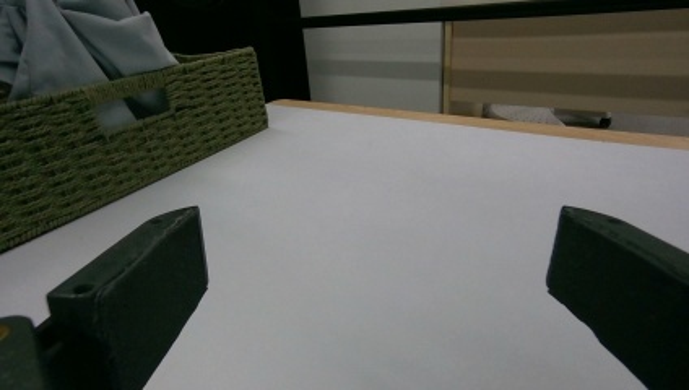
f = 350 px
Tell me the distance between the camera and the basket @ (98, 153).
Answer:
36.6 cm
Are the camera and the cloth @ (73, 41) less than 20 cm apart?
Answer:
no
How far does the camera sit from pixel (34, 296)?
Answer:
26.5 cm
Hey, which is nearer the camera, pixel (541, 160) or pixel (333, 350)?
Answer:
pixel (333, 350)
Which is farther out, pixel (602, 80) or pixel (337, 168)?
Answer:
pixel (602, 80)
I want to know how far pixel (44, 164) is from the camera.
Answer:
33.3 cm
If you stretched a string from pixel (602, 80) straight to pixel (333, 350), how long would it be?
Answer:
142.2 cm
